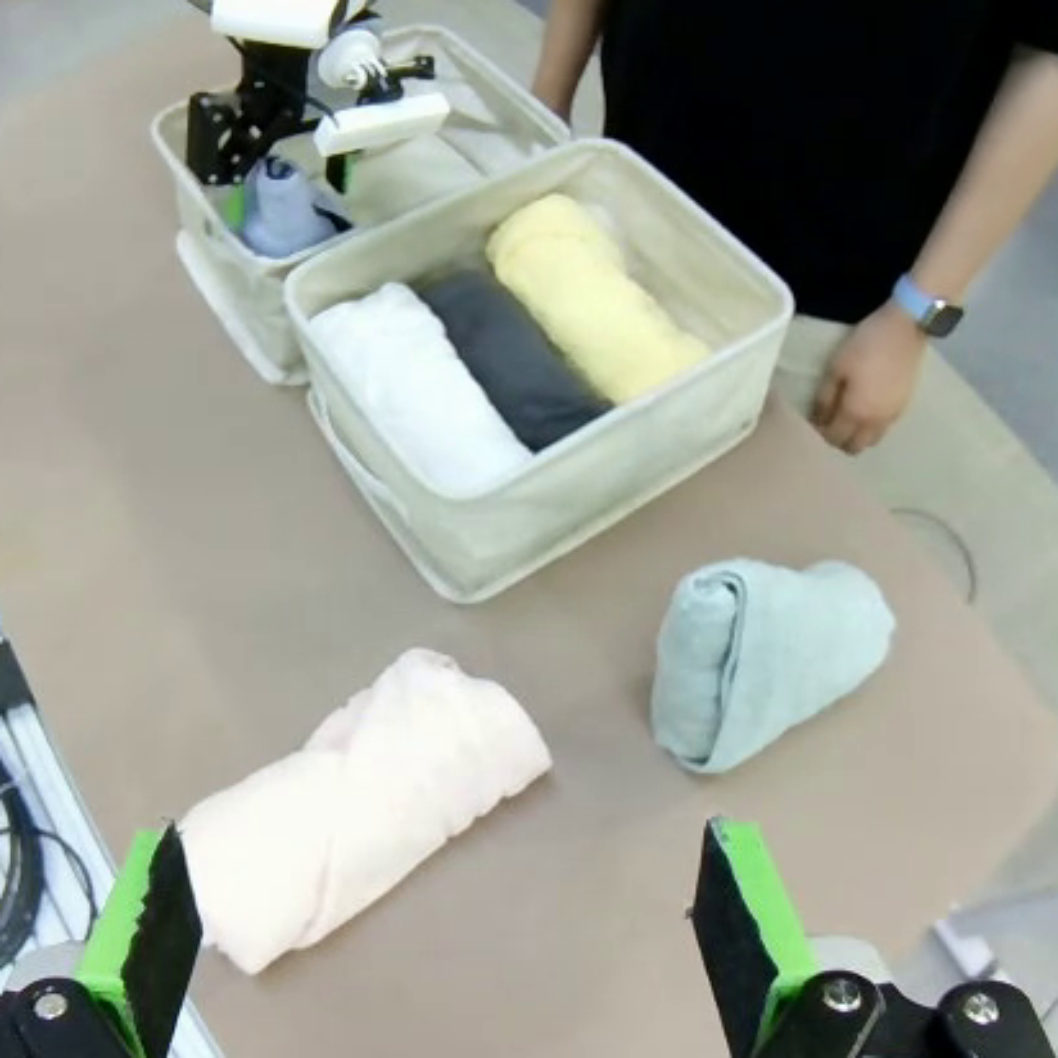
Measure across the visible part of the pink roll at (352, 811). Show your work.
Real size ≈ 9.4 cm
Endpoints: (305, 746), (402, 879)
Size in the image = √((402 - 305)² + (879 - 746)²) = 165 px
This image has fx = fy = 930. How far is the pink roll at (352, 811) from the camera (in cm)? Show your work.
Distance from the camera = focal length × real size / size in the image = 930 × 9.4 / 165 = 53.0 cm
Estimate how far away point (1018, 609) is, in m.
1.594
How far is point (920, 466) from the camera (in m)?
1.726
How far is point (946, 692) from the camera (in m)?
0.597
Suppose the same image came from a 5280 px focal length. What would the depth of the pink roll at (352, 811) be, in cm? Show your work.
Distance from the camera = focal length × real size / size in the image = 5280 × 9.4 / 165 = 300.8 cm
